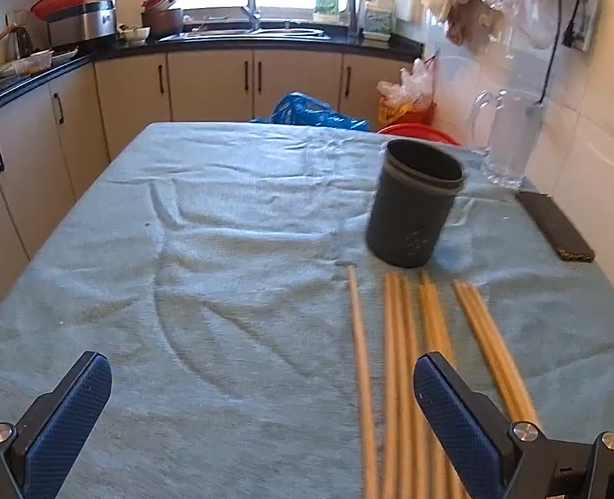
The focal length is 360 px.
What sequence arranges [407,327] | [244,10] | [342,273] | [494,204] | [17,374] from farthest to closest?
1. [244,10]
2. [494,204]
3. [342,273]
4. [407,327]
5. [17,374]

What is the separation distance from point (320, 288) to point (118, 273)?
18.2 cm

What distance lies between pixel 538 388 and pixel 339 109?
141.3 cm

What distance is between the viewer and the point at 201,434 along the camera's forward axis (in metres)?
0.19

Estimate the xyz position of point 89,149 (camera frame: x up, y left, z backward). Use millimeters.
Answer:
(446, 941, -1313)

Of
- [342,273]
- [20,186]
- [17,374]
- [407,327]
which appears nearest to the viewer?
[17,374]

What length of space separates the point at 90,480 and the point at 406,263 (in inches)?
12.44

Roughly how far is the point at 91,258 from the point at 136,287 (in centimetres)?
6.7

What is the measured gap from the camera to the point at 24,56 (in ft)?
3.62

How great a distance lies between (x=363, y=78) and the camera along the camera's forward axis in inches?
54.07

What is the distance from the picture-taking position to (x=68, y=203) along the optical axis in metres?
1.19

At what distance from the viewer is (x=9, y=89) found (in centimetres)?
73.6

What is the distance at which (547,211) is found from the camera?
0.47 meters

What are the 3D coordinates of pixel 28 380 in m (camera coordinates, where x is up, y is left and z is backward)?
(-0.097, 0.200, -0.188)

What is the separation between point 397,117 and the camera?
122.3 centimetres

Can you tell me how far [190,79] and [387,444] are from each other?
1504 mm

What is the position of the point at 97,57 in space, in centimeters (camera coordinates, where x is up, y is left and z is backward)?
(85.1, 89.0, -119.9)

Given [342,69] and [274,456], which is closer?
[274,456]

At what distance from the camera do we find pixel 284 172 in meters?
0.47

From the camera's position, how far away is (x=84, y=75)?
115.9cm

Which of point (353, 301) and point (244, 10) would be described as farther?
point (244, 10)

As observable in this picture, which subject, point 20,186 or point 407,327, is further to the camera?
point 20,186

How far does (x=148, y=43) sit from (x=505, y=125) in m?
1.42
